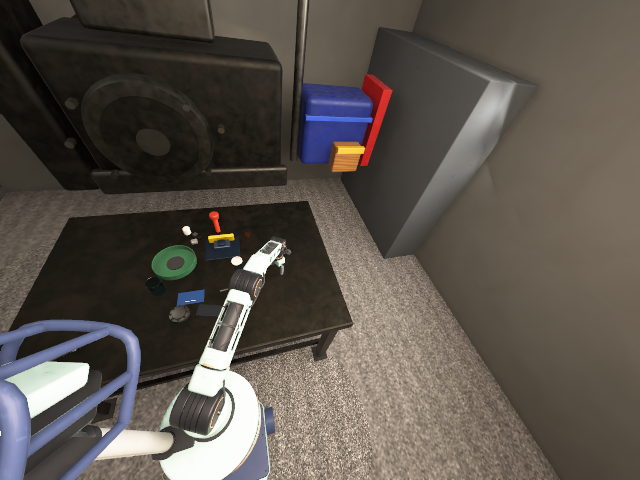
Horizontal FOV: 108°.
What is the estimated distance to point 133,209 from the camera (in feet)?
9.182

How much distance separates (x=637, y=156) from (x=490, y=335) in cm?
159.3

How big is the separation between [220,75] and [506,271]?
254.6 cm

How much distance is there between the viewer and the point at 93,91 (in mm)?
1248

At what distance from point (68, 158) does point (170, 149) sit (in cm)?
68.5

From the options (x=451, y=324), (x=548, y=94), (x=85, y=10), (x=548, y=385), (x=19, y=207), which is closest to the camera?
(x=85, y=10)

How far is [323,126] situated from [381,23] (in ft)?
4.674

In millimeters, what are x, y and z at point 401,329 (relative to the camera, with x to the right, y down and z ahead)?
(810, 890, 2306)

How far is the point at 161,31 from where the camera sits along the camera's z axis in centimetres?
139.3

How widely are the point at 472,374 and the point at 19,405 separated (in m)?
2.754

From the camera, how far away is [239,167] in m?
1.900

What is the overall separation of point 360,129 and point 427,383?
7.874ft

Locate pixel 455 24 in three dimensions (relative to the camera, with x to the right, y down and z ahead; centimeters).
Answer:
(122.0, -194.0, 208.8)

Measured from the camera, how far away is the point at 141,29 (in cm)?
136.5

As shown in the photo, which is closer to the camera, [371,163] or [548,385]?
[548,385]

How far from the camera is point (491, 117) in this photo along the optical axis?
165.4 centimetres

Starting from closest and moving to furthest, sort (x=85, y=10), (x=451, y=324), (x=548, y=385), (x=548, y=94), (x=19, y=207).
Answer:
(x=85, y=10) < (x=548, y=94) < (x=548, y=385) < (x=451, y=324) < (x=19, y=207)

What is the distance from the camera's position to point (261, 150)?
185.4 centimetres

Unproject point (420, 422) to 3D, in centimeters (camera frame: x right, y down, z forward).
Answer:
(79.2, 143.9, 182.9)

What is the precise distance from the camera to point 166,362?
1125 mm

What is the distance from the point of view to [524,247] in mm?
1770

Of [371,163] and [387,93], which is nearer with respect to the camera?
[387,93]

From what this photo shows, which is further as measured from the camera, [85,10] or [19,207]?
[19,207]
